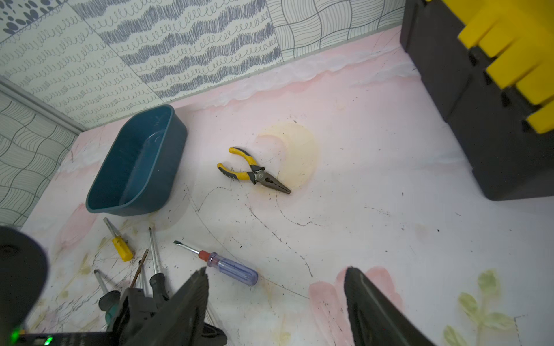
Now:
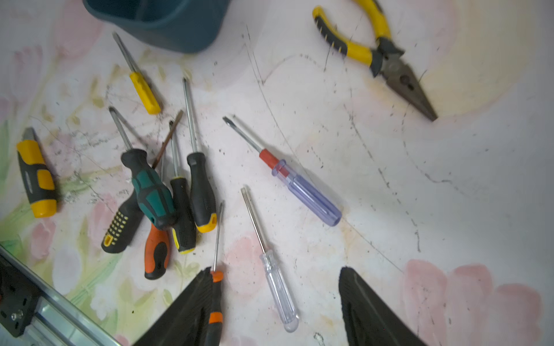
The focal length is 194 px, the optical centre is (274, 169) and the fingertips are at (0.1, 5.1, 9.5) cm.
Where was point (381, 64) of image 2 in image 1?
[254, 177]
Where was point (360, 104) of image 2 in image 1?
[253, 200]
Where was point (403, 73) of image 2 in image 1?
[265, 177]
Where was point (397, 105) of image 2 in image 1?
[271, 193]
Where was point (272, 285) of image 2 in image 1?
out of view
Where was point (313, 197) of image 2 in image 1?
[235, 269]
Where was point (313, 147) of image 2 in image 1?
[233, 236]
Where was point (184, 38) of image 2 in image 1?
[149, 204]
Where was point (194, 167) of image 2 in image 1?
[155, 285]
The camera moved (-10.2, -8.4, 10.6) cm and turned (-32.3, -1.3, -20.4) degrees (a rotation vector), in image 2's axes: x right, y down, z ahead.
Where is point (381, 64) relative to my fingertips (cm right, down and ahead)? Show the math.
Same point in image 1: (254, 177)
Lens distortion: small
Corrected for the turn = (254, 177) rotated by (32.3, 1.3, 20.4) degrees = (276, 52)
Disparity in x = 276 − 381 = -105 px
Pixels from centre = 276 − 274 = 2 px
Depth = (focal length × move right − pixels from centre × move ahead) / disparity = (194 × (-10.2) − 2 × 10.6) / (-105) = (-1978.8 − 21.2) / (-105) = -2000 / (-105) = 19.0 cm
Right of the camera ≈ 10.5 cm
Down from the camera ≈ -9.6 cm
From the fingertips = (right, down, depth) − fingertips = (10.5, -9.6, 19.0) − (0.1, 5.1, 9.5) = (10.4, -14.7, 9.5) cm
Between the fingers? no
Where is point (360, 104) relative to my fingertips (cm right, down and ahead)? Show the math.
Same point in image 1: (253, 200)
Lens distortion: small
Corrected for the turn = (253, 200) rotated by (32.3, 1.3, 20.4) degrees = (267, 79)
Disparity in x = 267 − 360 = -93 px
Pixels from centre = 267 − 274 = -7 px
Depth = (focal length × move right − pixels from centre × move ahead) / disparity = (194 × (-10.2) − (-7) × 10.6) / (-93) = (-1978.8 − (-74.2)) / (-93) = -1904.6 / (-93) = 20.5 cm
Right of the camera ≈ 9.1 cm
Down from the camera ≈ -6.4 cm
From the fingertips = (right, down, depth) − fingertips = (9.1, -6.4, 20.5) − (0.1, 5.1, 9.5) = (9.0, -11.5, 11.0) cm
Between the fingers? no
